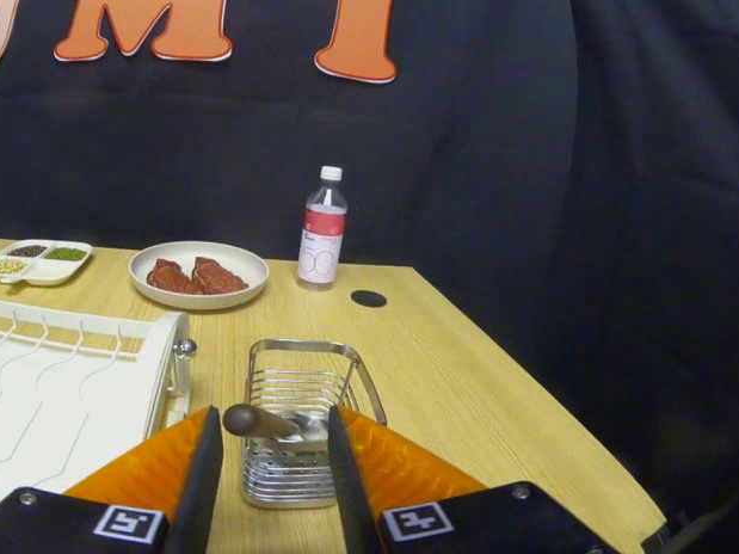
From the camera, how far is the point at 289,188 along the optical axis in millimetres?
645

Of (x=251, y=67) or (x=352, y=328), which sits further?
(x=251, y=67)

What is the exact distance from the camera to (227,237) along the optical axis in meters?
0.653

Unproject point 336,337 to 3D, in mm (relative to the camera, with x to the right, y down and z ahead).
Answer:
(-35, 76, 424)

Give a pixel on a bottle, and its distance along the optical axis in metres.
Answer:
(324, 229), 0.510 metres

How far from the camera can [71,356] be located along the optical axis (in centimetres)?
24.5

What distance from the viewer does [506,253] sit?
81.1cm

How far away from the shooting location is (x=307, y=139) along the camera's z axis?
618 millimetres

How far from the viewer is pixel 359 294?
0.549 meters

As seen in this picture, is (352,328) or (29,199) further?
(29,199)

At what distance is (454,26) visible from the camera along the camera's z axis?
58.7 centimetres

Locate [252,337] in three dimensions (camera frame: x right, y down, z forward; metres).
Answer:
(-0.117, 0.072, 0.385)

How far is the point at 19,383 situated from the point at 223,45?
0.632 metres

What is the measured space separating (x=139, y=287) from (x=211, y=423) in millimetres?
359

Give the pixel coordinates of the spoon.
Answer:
[266, 423]

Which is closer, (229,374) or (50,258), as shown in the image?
(229,374)

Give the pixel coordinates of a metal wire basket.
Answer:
[313, 369]

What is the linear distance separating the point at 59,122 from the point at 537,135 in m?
0.933

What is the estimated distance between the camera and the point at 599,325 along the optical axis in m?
0.632

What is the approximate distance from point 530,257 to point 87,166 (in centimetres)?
90.4
